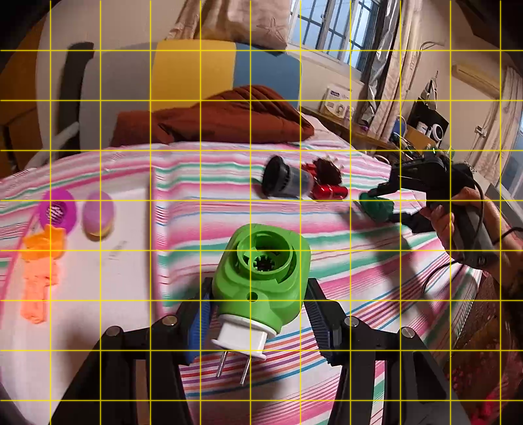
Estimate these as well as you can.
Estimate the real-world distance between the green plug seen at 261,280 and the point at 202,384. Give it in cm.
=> Somewhere around 9.0 cm.
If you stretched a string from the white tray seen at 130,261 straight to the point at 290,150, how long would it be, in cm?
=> Just about 41.7 cm.
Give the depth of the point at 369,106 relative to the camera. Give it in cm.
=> The camera is 125.1 cm from the point at 369,106.
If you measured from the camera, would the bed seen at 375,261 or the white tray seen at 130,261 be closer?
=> The white tray.
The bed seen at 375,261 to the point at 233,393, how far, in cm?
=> Straight line: 22.6 cm.
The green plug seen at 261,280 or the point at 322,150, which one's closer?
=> That's the green plug seen at 261,280.
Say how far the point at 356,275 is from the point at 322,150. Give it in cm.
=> Somewhere around 43.7 cm.
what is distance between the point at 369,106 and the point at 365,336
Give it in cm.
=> Roughly 181.0 cm in a straight line.
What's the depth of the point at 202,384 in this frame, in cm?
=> Close to 10.2 cm.
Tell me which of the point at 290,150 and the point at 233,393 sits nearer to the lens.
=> The point at 233,393, I think.
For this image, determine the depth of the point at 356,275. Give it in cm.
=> 20.6 cm, roughly.
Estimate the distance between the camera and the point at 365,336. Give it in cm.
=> Its depth is about 6.3 cm.
